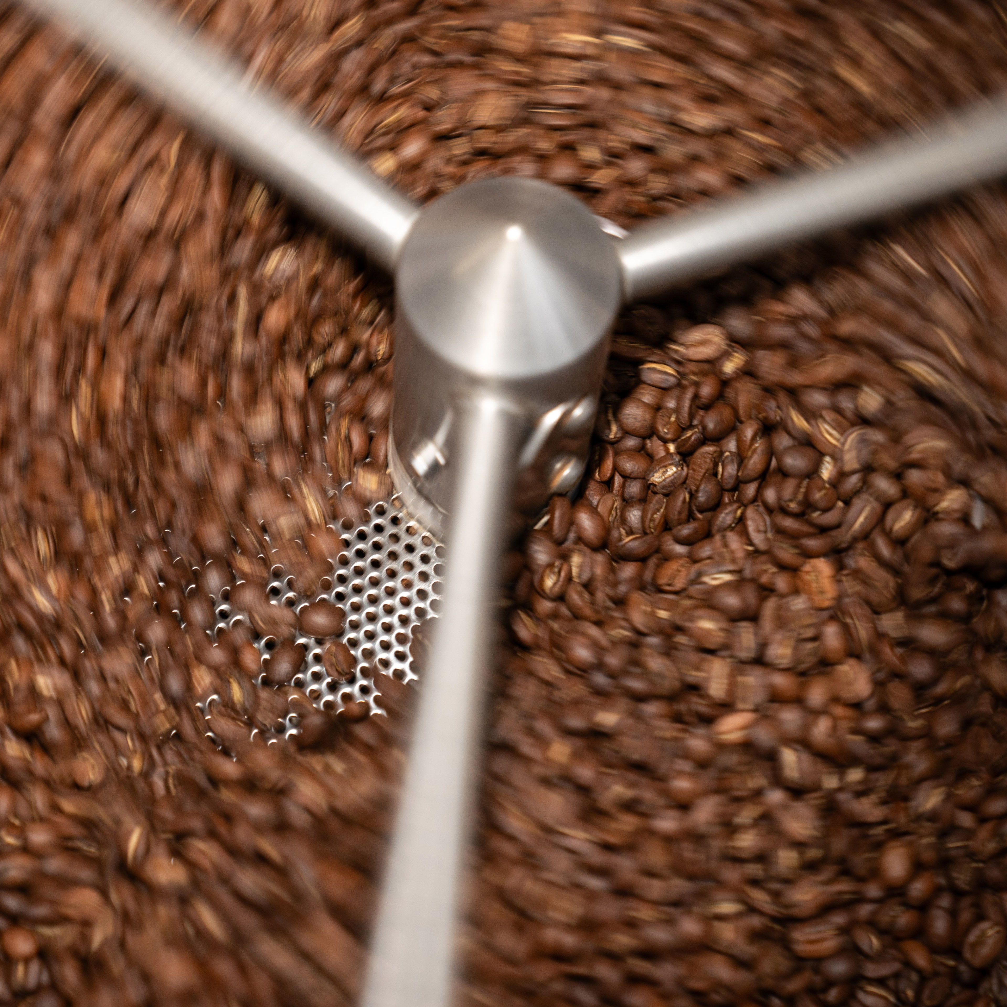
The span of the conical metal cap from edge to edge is 52 mm.
